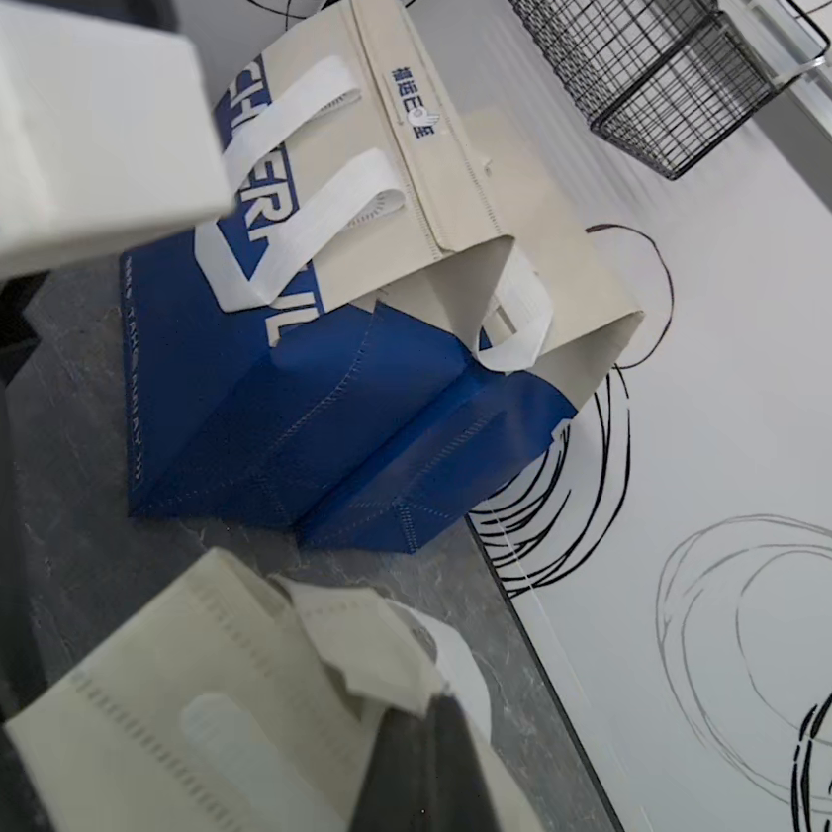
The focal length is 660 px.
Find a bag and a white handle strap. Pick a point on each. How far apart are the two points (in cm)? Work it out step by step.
Bag: at (278, 369), depth ≈ 31.0 cm
White handle strap: at (364, 192), depth ≈ 29.6 cm
Difference across the image ≈ 8.5 cm
Depth difference = 31.0 − 29.6 = 1.4 cm
Total distance = √(difference across the image² + depth difference²) = √(8.5² + 1.4²) = 8.6 cm
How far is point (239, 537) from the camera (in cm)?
43.4
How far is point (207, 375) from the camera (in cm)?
33.6
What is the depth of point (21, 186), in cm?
5.8
